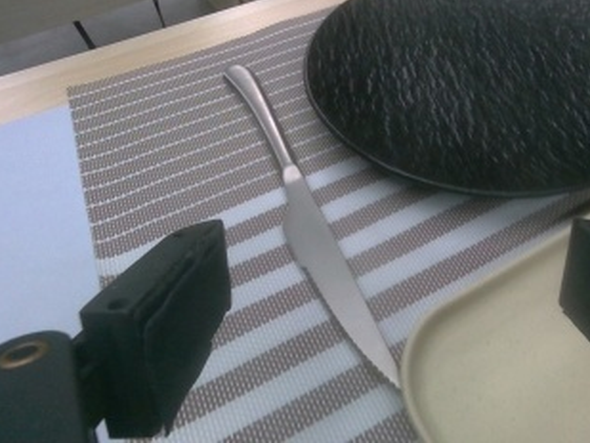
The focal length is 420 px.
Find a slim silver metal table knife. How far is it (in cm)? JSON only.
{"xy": [308, 218], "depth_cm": 20.6}
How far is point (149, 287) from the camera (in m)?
0.068
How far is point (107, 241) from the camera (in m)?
0.204
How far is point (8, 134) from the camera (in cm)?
25.2
